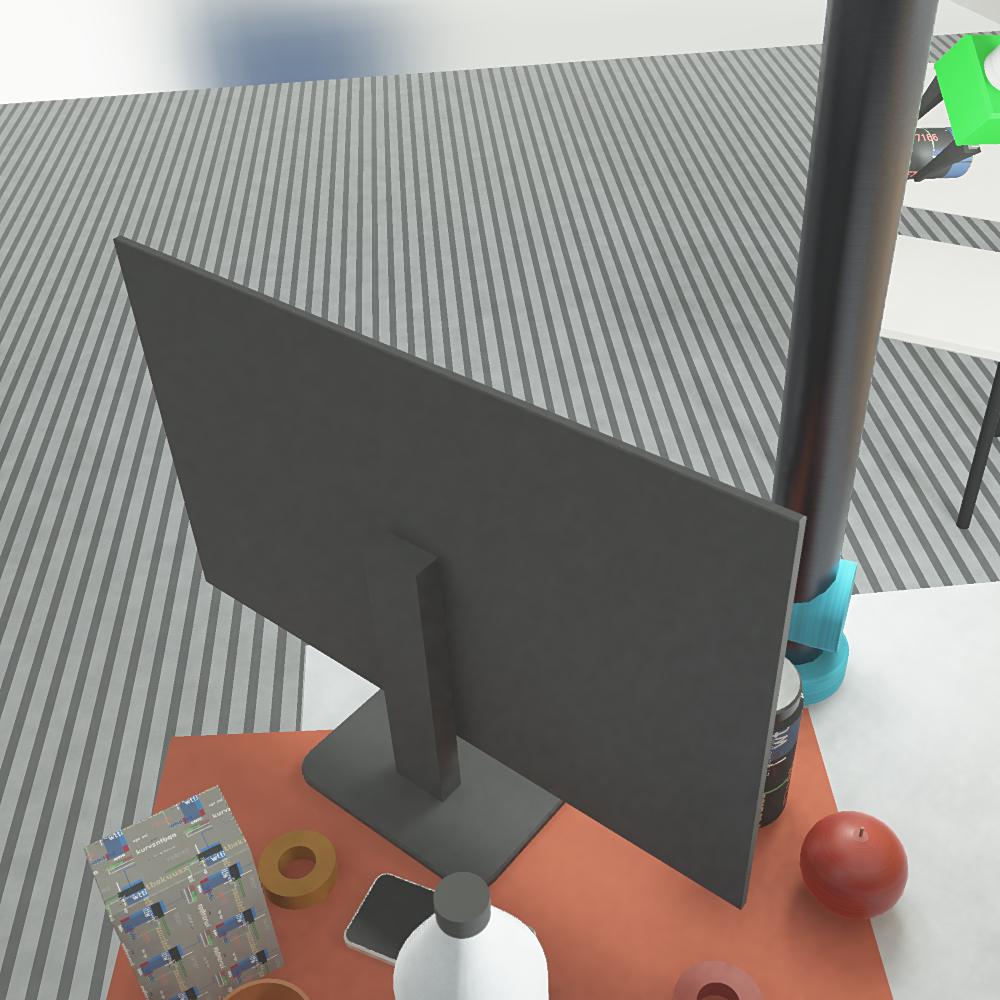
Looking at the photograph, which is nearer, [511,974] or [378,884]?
[511,974]

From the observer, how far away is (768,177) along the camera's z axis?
4063 millimetres

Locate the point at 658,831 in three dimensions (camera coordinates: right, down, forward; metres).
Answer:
(0.119, 0.249, 0.887)

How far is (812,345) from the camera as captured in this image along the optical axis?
2.853 feet

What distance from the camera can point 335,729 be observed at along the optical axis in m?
1.105

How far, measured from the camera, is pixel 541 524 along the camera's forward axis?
2.566 feet

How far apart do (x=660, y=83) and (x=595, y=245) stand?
144.5 centimetres

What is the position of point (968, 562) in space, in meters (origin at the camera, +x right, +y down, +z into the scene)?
(1.000, 0.133, 2.518)

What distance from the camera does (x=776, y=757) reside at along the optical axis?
949mm

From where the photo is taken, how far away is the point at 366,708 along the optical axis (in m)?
1.124

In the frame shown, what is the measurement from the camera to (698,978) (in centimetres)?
88.9

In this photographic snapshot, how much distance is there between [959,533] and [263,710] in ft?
5.036

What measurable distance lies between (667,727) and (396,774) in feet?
1.109

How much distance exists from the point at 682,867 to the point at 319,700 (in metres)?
0.414

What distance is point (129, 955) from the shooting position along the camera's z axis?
0.828 meters

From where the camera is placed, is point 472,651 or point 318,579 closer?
point 472,651

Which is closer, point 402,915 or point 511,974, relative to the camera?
point 511,974

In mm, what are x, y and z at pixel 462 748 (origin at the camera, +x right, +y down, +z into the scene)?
(-34, 228, 1081)

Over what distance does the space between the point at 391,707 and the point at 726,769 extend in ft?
1.056

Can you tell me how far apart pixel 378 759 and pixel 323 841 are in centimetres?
10.1

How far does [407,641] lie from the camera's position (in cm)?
92.5
